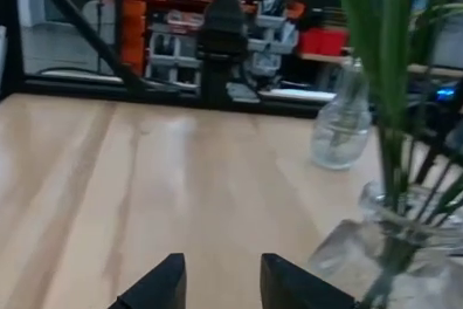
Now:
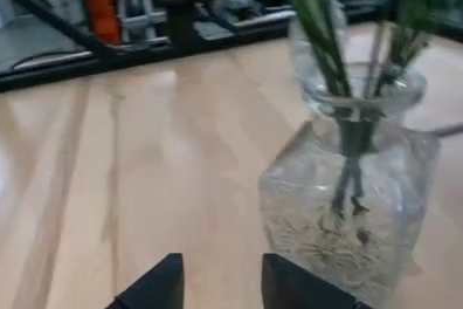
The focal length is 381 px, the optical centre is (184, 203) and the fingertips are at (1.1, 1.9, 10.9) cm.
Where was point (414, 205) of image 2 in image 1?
out of view
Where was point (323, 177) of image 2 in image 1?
[358, 282]
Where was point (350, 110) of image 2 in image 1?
[400, 227]
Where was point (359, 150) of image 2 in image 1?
[399, 267]
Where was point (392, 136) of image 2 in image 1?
[435, 264]
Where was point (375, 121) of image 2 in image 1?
[423, 246]
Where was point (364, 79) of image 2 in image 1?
[421, 202]
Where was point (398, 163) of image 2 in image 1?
[435, 290]
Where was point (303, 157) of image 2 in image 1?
[342, 256]
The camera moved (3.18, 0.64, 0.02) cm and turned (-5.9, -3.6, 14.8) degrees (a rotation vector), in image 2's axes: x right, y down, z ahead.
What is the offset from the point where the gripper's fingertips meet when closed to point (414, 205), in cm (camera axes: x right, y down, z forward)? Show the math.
Match in image 1: out of view, so can't triangulate
Estimated depth ≈ 15.5 cm
Right of the camera = (x - centre x) × depth / focal length = (414 - 184) × 15.5 / 381 = 9.4 cm
Down from the camera = (y - centre y) × depth / focal length = (205 - 203) × 15.5 / 381 = 0.1 cm
Offset = (right, down, depth) - fingertips = (9.4, 0.1, 15.5) - (1.1, 1.9, 10.9) = (8.3, -1.8, 4.6) cm
Is that point where the fingertips would close? no
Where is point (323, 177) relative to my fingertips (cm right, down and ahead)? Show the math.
Match in image 1: (358, 282)
Lens distortion: small
With the camera's turn undone = (358, 282) rotated by (5.9, 3.6, -14.8) degrees = (396, 193)
Parallax in x = 396 - 323 = 73 px
Pixels from centre = 396 - 184 = 212 px
Depth = (focal length × move right - pixels from centre × move ahead) / parallax = (381 × 3.18 - 212 × 0.02) / 73 = (1211.58 - 4.24) / 73 = 1207.34 / 73 = 16.5 cm
Right of the camera = (x - centre x) × depth / focal length = (323 - 184) × 16.5 / 381 = 6.0 cm
Down from the camera = (y - centre y) × depth / focal length = (177 - 203) × 16.5 / 381 = -1.1 cm
Offset = (right, down, depth) - fingertips = (6.0, -1.1, 16.5) - (1.1, 1.9, 10.9) = (4.9, -3.0, 5.6) cm
Is that point where the fingertips would close? no
